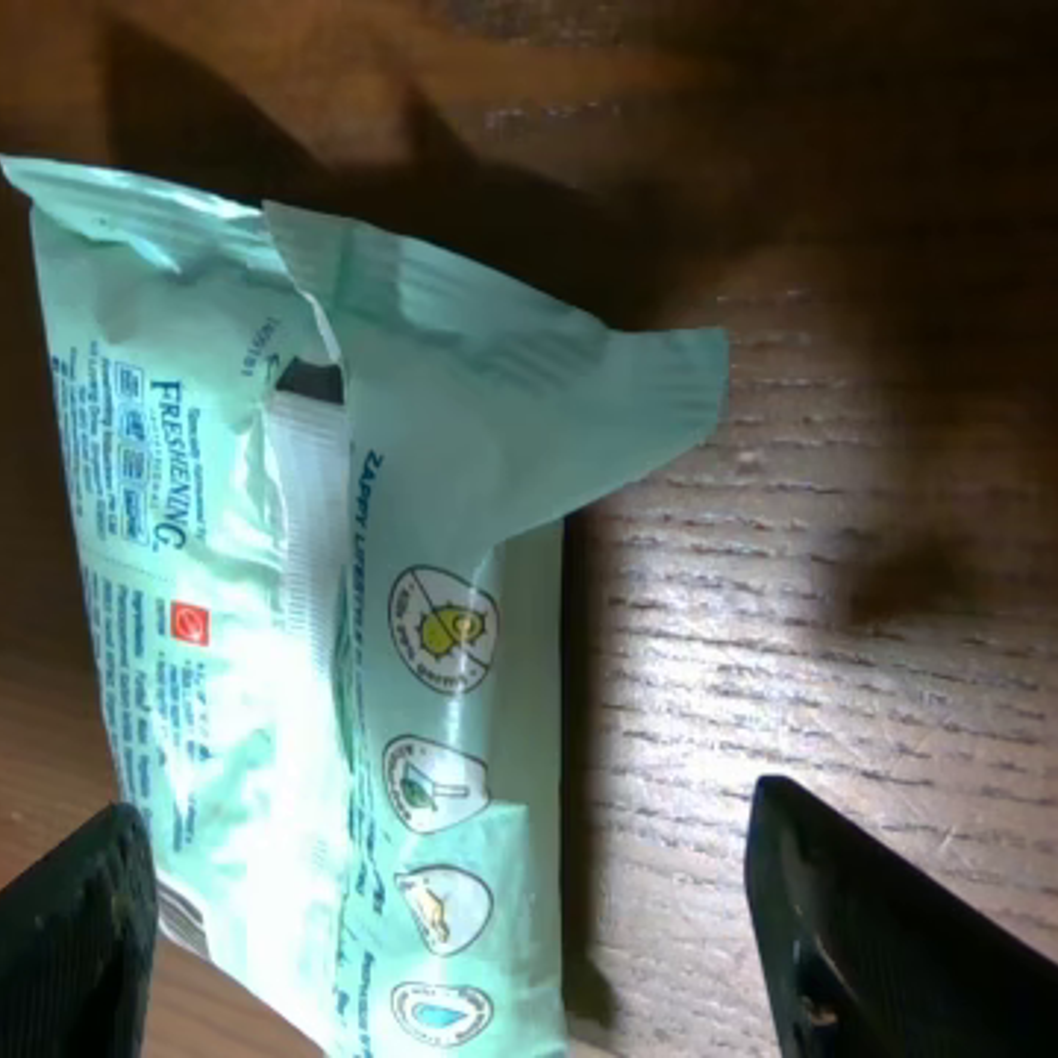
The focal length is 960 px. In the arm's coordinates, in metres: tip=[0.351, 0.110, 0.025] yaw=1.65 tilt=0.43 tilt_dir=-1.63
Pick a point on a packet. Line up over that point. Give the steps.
Packet: at (321, 539)
Spot straight below the gripper: (446, 842)
Error right in the image: about -0.016 m
Error up in the image: about 0.030 m
Image right, in the arm's axes = (cos(yaw), sin(yaw)) = (cos(1.65), sin(1.65)) = (-0.079, 0.997)
Image up, in the arm's axes = (-sin(yaw), cos(yaw)) = (-0.997, -0.079)
Move = error right * image right + error up * image up = -0.016 * (-0.079, 0.997) + 0.030 * (-0.997, -0.079) = (-0.029, -0.018) m
Goal = tip + move = (0.351, 0.110) + (-0.029, -0.018) = (0.322, 0.092) m
Length of the move = sqrt((-0.029)^2 + (-0.018)^2) = 0.034 m
Lined up before moving (within 0.02 m)? 0.034 >= 0.02, so no
